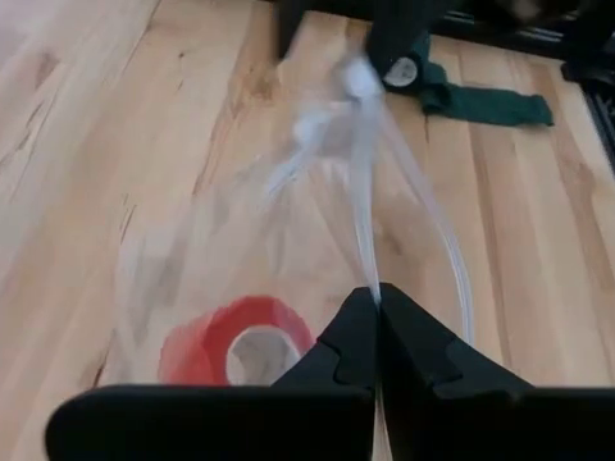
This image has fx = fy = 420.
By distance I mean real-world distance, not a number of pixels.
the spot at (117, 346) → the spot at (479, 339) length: 23 centimetres
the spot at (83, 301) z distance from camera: 26 centimetres
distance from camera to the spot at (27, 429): 22 centimetres
